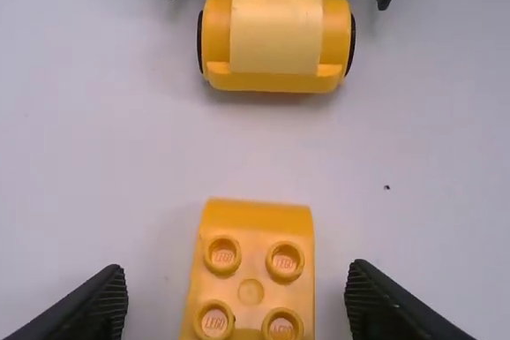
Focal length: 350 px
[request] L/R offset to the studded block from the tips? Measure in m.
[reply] right 0.004 m
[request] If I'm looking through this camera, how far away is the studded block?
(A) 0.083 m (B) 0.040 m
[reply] A
